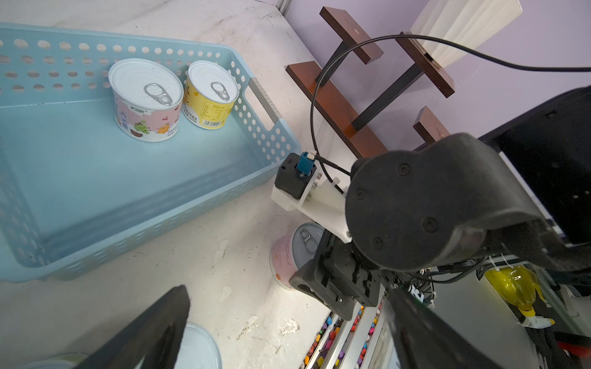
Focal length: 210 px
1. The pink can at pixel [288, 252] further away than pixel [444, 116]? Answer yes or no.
no
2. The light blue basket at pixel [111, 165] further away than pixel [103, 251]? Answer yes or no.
yes
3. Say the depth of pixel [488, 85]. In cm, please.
Roughly 50.1 cm from the viewpoint.
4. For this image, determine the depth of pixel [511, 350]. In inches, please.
Somewhere near 21.2 in.
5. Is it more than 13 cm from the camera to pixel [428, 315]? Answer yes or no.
no
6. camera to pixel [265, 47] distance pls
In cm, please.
I'd estimate 57.1 cm.
